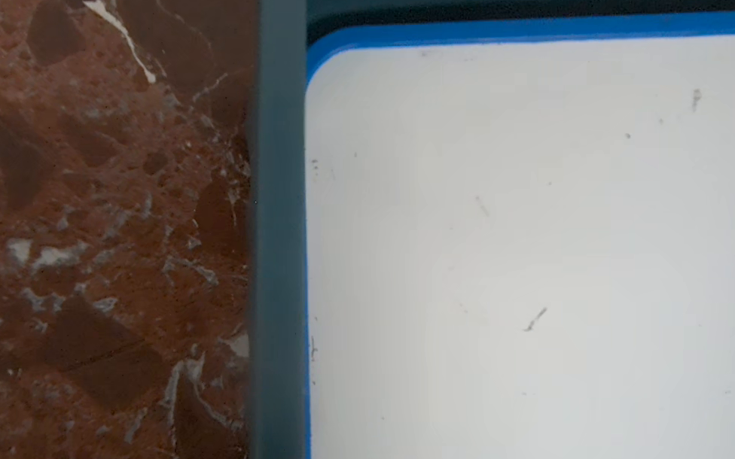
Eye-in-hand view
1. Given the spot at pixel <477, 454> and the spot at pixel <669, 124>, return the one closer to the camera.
spot at pixel <477, 454>
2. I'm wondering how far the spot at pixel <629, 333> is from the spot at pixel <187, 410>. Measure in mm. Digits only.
123
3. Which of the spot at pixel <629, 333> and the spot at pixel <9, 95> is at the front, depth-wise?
spot at pixel <9, 95>
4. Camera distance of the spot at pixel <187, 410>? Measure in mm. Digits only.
133
